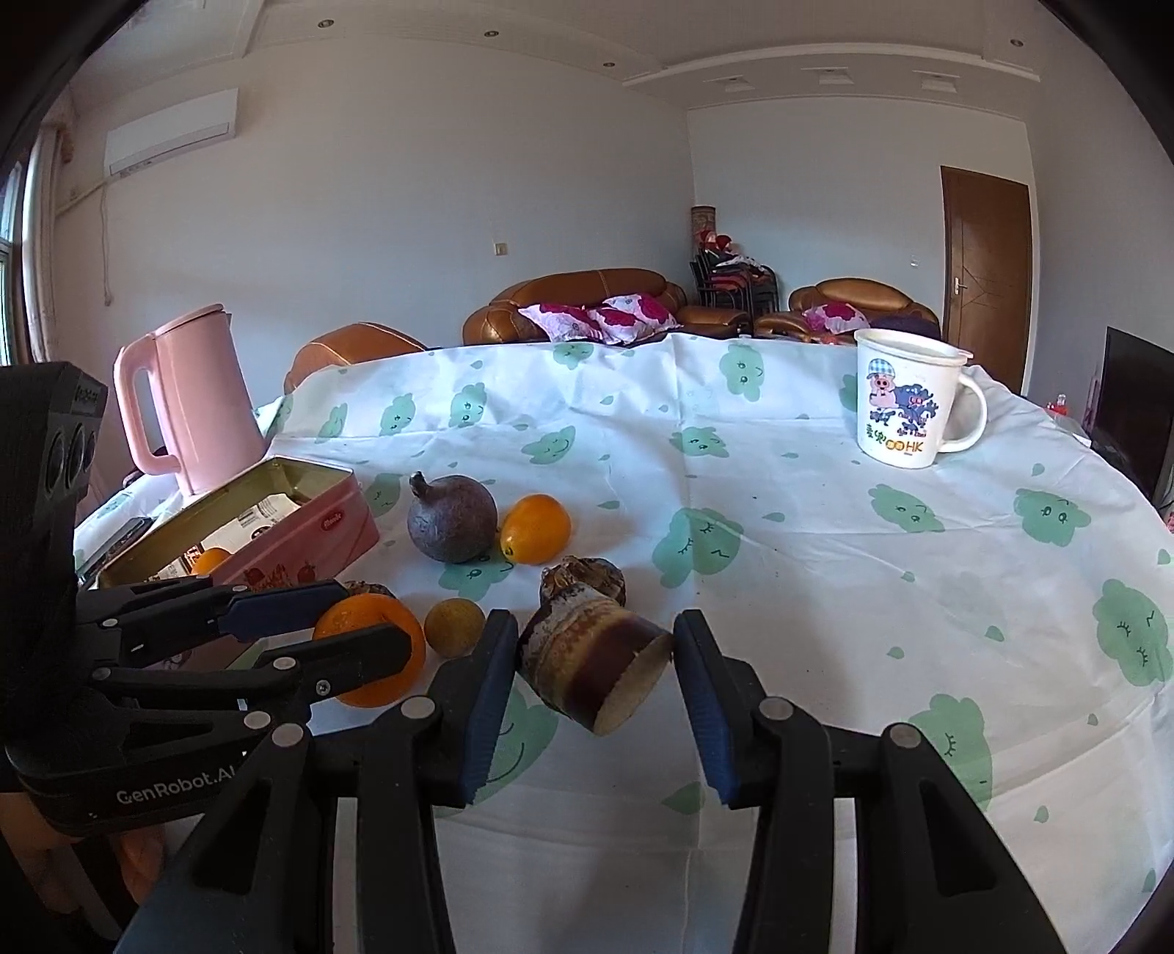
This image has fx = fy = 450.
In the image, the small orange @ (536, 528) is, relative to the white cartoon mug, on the left.
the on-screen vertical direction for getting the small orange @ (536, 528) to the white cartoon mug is up
